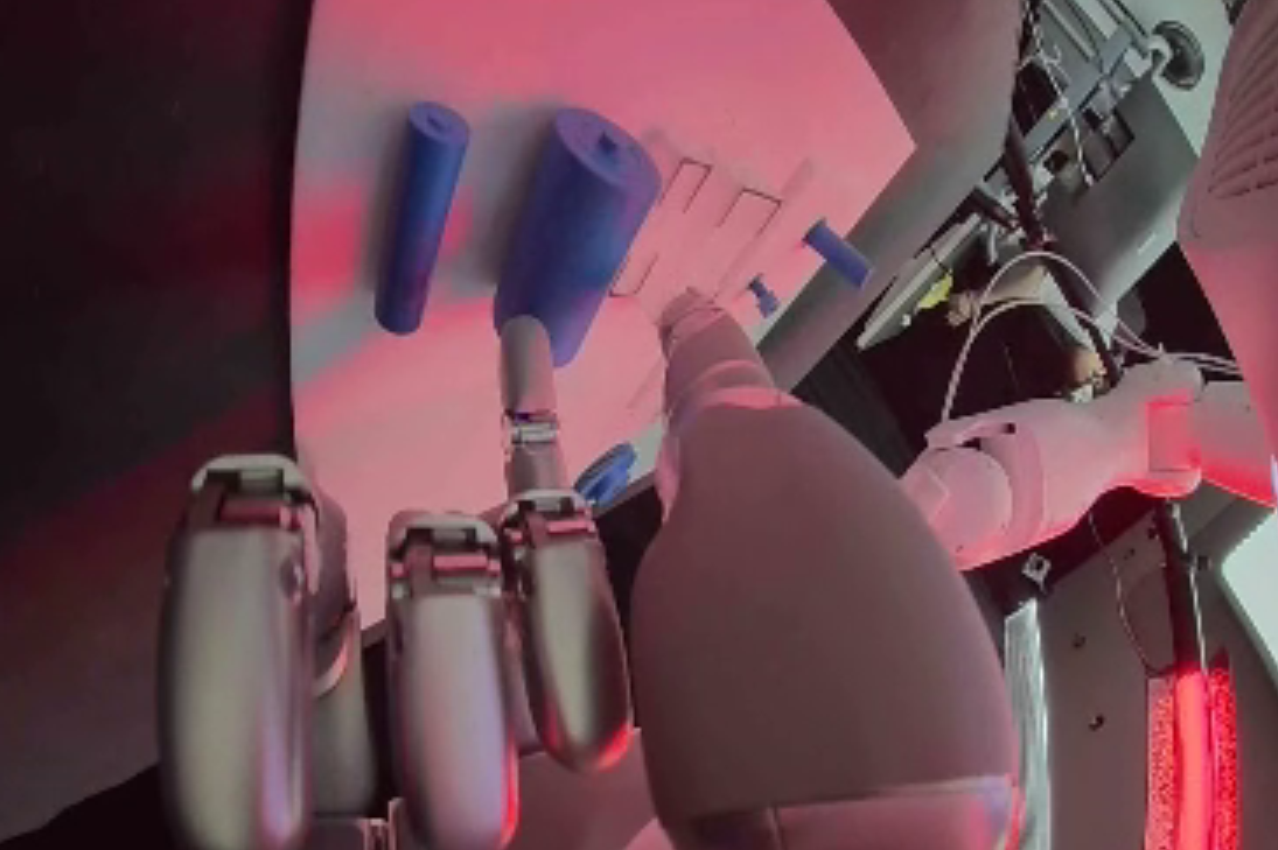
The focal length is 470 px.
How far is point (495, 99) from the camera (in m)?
0.100
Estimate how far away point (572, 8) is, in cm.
9.3
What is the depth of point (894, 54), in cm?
18.6
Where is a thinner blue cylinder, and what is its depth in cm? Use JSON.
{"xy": [418, 208], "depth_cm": 9.2}
